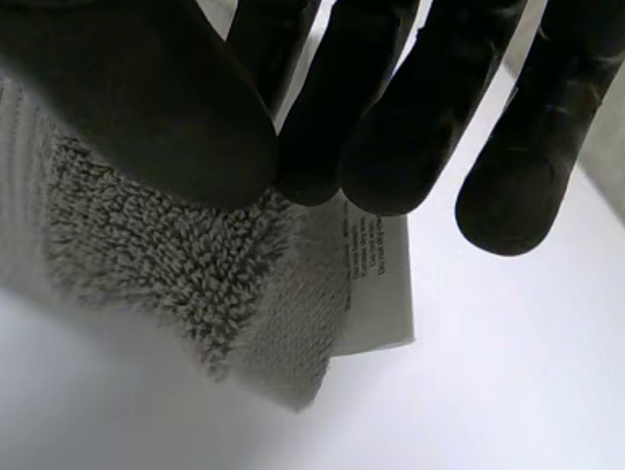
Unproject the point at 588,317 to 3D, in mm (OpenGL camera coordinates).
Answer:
(194, -58, -446)

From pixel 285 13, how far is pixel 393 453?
179 mm

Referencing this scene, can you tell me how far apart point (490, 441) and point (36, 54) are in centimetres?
27.9

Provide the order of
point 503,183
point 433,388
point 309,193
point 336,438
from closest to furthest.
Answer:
point 503,183 < point 309,193 < point 336,438 < point 433,388

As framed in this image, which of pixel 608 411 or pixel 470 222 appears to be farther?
pixel 608 411

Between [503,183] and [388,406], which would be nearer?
[503,183]

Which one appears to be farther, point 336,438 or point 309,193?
point 336,438

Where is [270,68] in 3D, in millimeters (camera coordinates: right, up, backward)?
(-9, 36, -141)

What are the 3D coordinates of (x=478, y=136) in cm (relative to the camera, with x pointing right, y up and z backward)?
(13.4, 7.9, -51.7)

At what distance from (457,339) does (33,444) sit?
219 mm

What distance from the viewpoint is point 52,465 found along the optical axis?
17.1 cm

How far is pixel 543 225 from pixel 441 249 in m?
0.27

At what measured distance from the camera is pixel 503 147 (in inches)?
4.30

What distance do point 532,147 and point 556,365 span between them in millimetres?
304

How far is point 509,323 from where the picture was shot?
37.1 cm

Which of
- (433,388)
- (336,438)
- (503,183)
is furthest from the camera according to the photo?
(433,388)

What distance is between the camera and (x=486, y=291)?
0.38 metres

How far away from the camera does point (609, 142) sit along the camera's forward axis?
632 mm

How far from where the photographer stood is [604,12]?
0.10 metres

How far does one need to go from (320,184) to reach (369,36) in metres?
0.03

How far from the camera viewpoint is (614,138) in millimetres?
628

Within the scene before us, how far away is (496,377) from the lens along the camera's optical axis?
1.083ft

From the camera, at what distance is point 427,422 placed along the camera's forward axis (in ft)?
0.90
